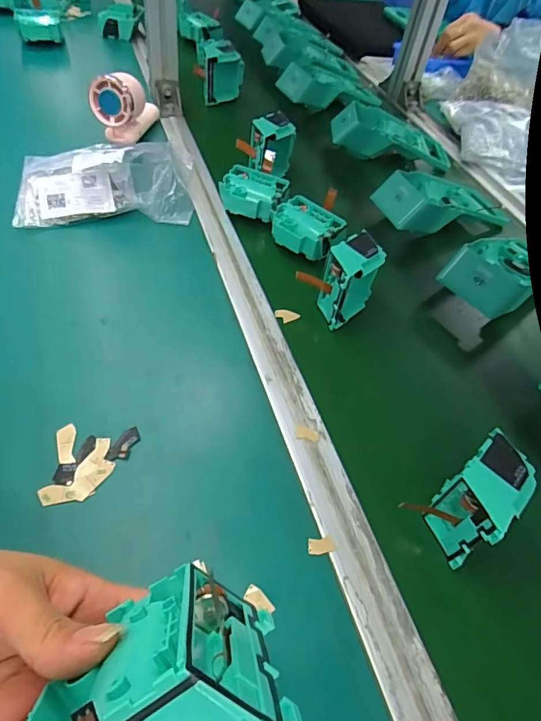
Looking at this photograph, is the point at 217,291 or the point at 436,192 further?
the point at 436,192

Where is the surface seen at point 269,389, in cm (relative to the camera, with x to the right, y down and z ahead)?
(-0.1, 2.5, 40.5)

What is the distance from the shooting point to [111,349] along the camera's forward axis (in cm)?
42.1

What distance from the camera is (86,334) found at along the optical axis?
42.6 centimetres

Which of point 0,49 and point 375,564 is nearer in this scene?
point 375,564

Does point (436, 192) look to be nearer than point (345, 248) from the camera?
No

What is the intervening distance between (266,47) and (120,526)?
0.96 m

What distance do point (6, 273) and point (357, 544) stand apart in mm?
411

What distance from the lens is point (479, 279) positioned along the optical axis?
1.598 ft

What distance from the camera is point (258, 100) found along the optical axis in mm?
814

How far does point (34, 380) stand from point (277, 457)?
0.709 feet

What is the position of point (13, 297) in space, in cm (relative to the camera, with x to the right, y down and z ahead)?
(-24.3, -6.0, 43.4)

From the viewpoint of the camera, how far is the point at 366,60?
1.00 metres

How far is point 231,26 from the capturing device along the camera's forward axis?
1.00 metres

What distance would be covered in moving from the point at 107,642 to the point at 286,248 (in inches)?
17.41

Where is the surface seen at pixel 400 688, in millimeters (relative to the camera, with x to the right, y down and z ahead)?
(79, 199, 277)

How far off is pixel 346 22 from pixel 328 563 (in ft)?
4.34

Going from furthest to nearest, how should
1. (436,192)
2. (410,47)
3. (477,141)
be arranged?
(410,47), (477,141), (436,192)

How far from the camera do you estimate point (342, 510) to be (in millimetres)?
344

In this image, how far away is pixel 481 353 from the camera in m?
0.49

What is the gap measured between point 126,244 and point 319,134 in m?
0.42

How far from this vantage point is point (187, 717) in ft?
0.41

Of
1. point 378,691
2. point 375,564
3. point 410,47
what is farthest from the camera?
point 410,47
